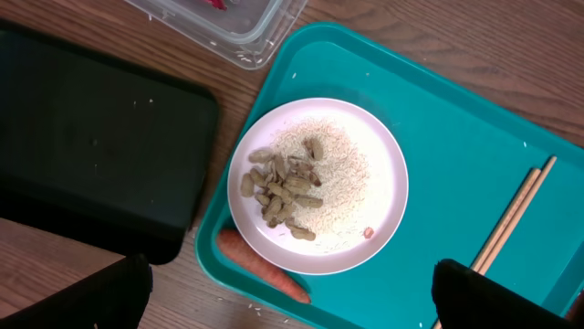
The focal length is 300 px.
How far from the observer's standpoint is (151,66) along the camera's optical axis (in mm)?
311

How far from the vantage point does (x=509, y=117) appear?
0.30 metres

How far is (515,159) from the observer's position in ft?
1.05

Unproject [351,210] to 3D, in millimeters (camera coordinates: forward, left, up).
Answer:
(322, -64, -49)

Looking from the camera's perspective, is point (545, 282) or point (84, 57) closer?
point (84, 57)

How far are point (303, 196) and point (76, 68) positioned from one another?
274 millimetres

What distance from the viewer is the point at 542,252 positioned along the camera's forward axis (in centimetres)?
33.4

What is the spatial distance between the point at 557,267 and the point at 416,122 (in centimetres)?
23.8

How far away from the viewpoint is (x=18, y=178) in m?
0.33

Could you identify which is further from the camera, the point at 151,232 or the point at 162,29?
the point at 151,232

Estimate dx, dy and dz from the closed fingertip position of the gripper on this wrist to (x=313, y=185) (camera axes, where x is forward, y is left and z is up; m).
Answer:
(0.217, -0.023, 0.012)

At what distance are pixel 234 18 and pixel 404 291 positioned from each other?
1.156 ft

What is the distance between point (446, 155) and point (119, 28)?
14.61 inches

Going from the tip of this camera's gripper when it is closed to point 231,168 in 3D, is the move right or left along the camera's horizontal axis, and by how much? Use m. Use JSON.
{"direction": "left", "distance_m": 0.062}

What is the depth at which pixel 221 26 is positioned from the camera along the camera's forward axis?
0.987 ft

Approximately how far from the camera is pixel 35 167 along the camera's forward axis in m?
0.32

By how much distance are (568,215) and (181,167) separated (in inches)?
17.02

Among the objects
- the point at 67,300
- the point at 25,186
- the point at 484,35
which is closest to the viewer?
the point at 67,300

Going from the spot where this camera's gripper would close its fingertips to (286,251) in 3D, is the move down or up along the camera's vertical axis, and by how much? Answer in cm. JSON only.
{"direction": "down", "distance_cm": 6.2}

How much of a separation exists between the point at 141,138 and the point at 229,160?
10.1 cm

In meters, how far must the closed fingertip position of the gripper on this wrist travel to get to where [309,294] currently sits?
0.27

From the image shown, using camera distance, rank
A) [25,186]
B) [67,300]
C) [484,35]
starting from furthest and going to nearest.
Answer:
1. [25,186]
2. [484,35]
3. [67,300]

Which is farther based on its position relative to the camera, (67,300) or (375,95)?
(375,95)

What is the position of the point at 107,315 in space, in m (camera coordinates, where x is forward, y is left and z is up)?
(0.075, 0.047, -0.038)

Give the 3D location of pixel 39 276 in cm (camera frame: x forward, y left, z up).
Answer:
(34.4, 29.7, -13.0)

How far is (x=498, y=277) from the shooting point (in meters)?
0.34

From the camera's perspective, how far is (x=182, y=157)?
32.0 cm
